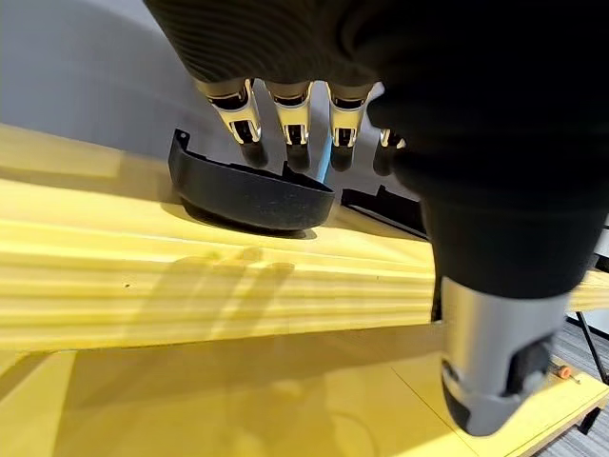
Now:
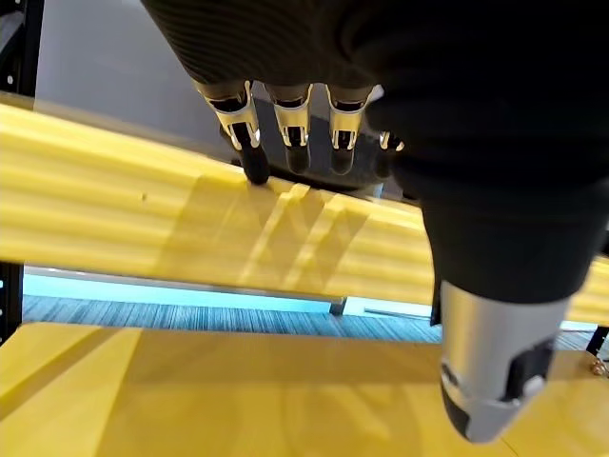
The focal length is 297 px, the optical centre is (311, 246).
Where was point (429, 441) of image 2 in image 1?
[364, 421]
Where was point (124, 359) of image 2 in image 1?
[60, 385]
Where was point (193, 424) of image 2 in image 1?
[144, 441]
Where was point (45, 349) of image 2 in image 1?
out of view
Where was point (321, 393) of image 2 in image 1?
[268, 393]
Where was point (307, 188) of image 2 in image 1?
[256, 254]
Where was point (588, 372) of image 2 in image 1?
hidden
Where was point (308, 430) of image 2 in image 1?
[258, 429]
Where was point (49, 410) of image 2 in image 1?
out of view
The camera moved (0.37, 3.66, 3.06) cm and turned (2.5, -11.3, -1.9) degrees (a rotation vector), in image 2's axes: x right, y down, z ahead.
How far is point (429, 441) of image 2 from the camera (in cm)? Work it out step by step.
Same point in image 1: (364, 421)
Lens distortion: small
Without the rotation = (364, 421) rotated by (-2.5, 11.3, 1.9) degrees = (423, 452)
Disparity in y = 452 - 441 = 11 px
Pixels from centre = 452 - 246 = 206 px
Depth = (focal length × move down - pixels from centre × move ahead) / disparity = (297 × 3.66 - 206 × 3.06) / 11 = (1087.02 - 630.36) / 11 = 456.66 / 11 = 41.5 cm
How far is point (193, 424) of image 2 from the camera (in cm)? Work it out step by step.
Same point in image 1: (144, 441)
Lens distortion: small
Without the rotation = (144, 441) rotated by (-2.5, 11.3, 1.9) degrees = (205, 438)
Disparity in y = 438 - 424 = 14 px
Pixels from centre = 438 - 246 = 192 px
Depth = (focal length × move down - pixels from centre × move ahead) / disparity = (297 × 3.66 - 192 × 3.06) / 14 = (1087.02 - 587.52) / 14 = 499.5 / 14 = 35.7 cm
